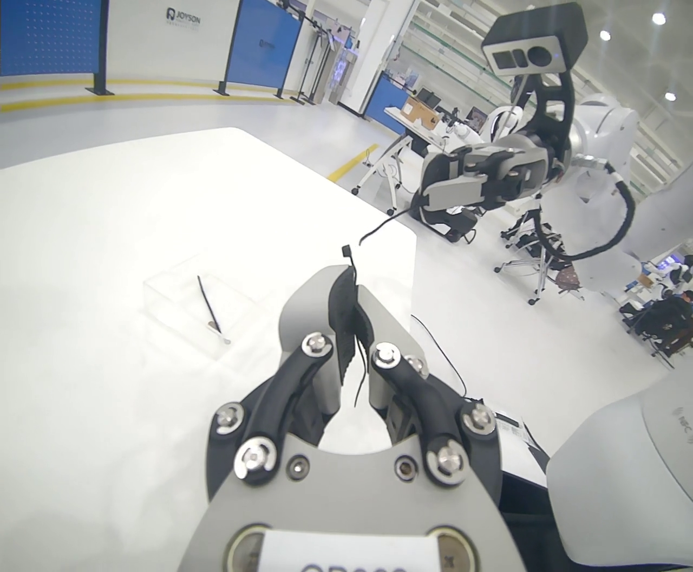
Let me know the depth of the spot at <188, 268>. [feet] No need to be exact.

1 ft

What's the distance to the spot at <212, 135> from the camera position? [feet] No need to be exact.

2 ft

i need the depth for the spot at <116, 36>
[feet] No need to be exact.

5 ft

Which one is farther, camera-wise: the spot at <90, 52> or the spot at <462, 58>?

The spot at <462, 58>

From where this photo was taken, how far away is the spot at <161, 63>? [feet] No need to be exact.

6 ft

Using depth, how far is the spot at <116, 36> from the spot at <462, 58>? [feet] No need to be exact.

17 ft

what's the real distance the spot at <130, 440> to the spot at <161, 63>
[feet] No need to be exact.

10 ft

